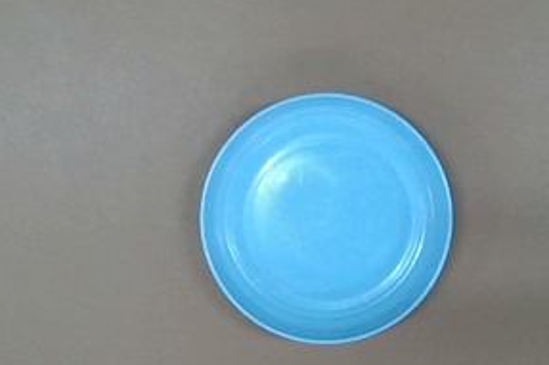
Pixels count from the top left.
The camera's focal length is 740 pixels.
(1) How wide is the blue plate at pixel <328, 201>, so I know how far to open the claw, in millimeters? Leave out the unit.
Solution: 199
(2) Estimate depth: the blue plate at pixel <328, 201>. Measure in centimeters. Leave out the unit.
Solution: 61
